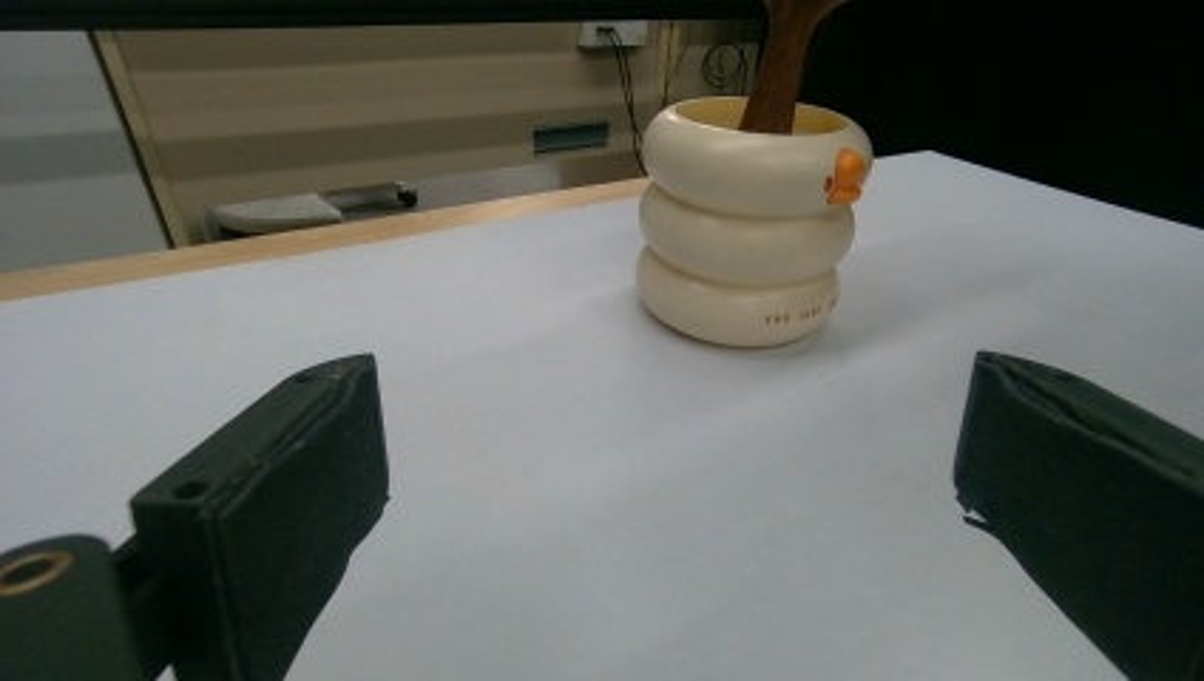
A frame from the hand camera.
(1) More than 20 cm wide: is that true of the cream holder at (x=745, y=214)?
Solution: No.
